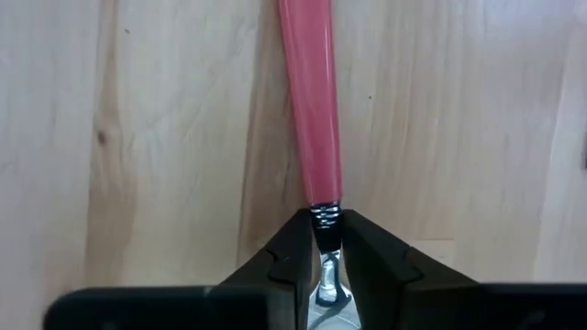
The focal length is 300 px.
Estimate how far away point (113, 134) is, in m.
0.08
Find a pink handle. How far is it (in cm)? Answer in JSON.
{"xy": [306, 18], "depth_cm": 8.2}
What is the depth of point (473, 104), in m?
0.11
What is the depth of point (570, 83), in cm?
11.6
